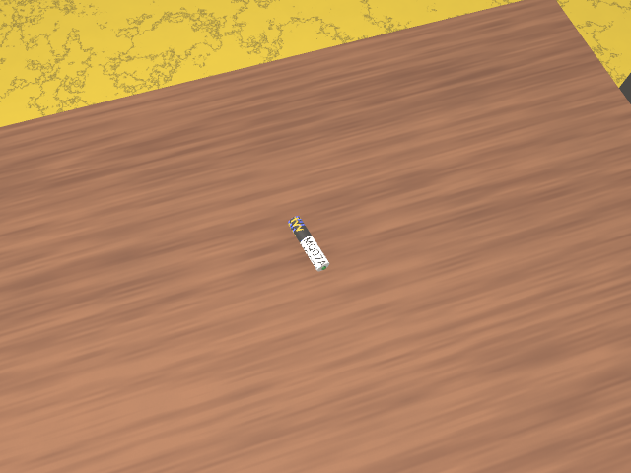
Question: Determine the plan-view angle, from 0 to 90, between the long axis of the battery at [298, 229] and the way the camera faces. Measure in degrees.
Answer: 29 deg

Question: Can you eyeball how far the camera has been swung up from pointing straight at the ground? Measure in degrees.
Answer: 25 deg

